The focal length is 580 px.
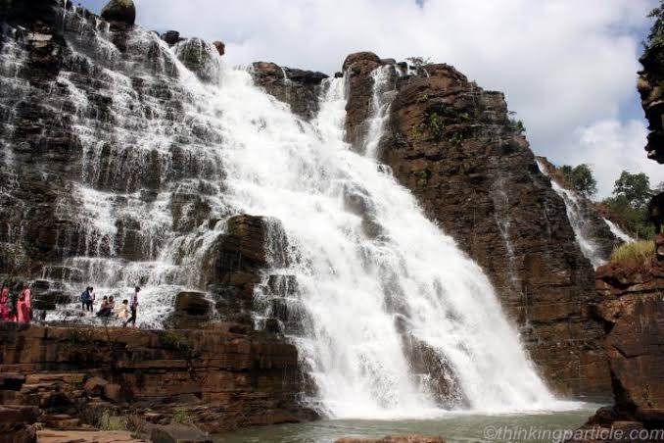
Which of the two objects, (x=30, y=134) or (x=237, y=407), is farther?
(x=30, y=134)

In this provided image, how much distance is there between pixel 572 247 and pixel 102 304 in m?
24.5

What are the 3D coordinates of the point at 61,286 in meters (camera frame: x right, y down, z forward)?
(-9.57, 2.30, 20.34)

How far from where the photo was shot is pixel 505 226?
33219 millimetres

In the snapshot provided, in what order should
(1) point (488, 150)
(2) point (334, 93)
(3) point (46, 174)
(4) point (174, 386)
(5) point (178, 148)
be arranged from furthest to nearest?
(2) point (334, 93)
(1) point (488, 150)
(5) point (178, 148)
(3) point (46, 174)
(4) point (174, 386)

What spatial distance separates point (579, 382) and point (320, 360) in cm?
1449

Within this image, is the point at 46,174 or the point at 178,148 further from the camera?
the point at 178,148

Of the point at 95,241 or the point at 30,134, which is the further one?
the point at 30,134

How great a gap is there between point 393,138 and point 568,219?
12.9m

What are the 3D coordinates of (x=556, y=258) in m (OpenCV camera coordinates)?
(12.08, 1.97, 30.95)

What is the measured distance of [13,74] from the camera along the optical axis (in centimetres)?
3006

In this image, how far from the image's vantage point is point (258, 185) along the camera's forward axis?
103 feet

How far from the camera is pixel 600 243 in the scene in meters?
37.8

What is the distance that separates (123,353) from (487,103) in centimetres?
3137

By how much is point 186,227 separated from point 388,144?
65.6 ft

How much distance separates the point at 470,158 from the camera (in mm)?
36875

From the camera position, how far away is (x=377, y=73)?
160 ft

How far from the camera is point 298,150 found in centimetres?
3688

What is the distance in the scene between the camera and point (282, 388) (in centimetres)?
1830

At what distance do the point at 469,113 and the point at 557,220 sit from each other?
34.4 feet

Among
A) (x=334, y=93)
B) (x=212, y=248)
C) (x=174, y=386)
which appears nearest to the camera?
(x=174, y=386)

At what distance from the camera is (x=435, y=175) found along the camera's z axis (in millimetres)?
37000

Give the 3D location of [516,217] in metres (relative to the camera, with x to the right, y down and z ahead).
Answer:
(10.61, -0.25, 33.09)
